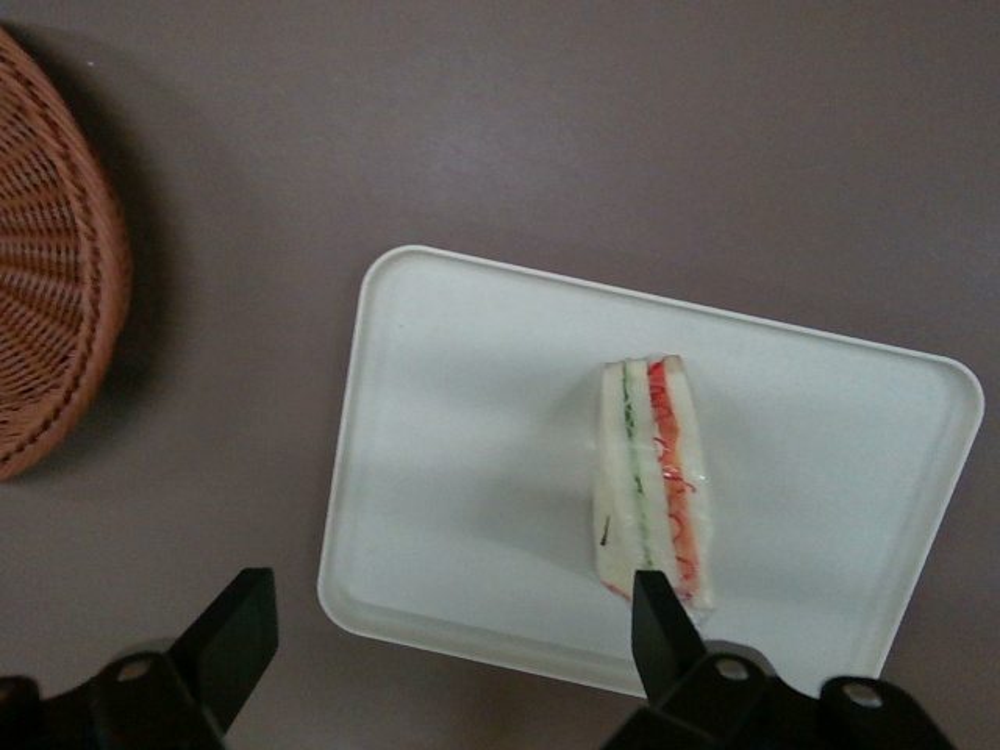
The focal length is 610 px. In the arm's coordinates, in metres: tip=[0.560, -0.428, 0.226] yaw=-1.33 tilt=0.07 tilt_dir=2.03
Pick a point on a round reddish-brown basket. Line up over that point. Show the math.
Round reddish-brown basket: at (64, 250)
Going straight down, the gripper lands at: (507, 401)
Error right in the picture ≈ -0.268 m
Error up in the picture ≈ 0.096 m
Picture right, in the arm's axes = (cos(yaw), sin(yaw)) = (cos(-1.33), sin(-1.33)) = (0.238, -0.971)
Picture up, in the arm's axes = (-sin(yaw), cos(yaw)) = (0.971, 0.238)
Move = error right × picture right + error up × picture up = -0.268 × (0.238, -0.971) + 0.096 × (0.971, 0.238) = (0.029, 0.283) m
New position = tip + move = (0.560, -0.428) + (0.029, 0.283) = (0.589, -0.145) m
Distance to move = √(0.029² + 0.283²) = 0.284 m
Lined up to begin with (within 0.02 m)? 0.284 ≥ 0.02, so no
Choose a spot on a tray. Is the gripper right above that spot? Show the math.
Tray: at (838, 438)
Going straight down, the gripper lands at: (507, 401)
Error right in the picture ≈ 0.205 m
Error up in the picture ≈ -0.021 m
Picture right, in the arm's axes = (cos(yaw), sin(yaw)) = (cos(-1.33), sin(-1.33)) = (0.238, -0.971)
Picture up, in the arm's axes = (-sin(yaw), cos(yaw)) = (0.971, 0.238)
Move = error right × picture right + error up × picture up = 0.205 × (0.238, -0.971) + (-0.021) × (0.971, 0.238) = (0.028, -0.204) m
New position = tip + move = (0.560, -0.428) + (0.028, -0.204) = (0.588, -0.632) m
Distance to move = √(0.028² + (-0.204)²) = 0.206 m
Lined up (within 0.02 m)? 0.206 ≥ 0.02, so no
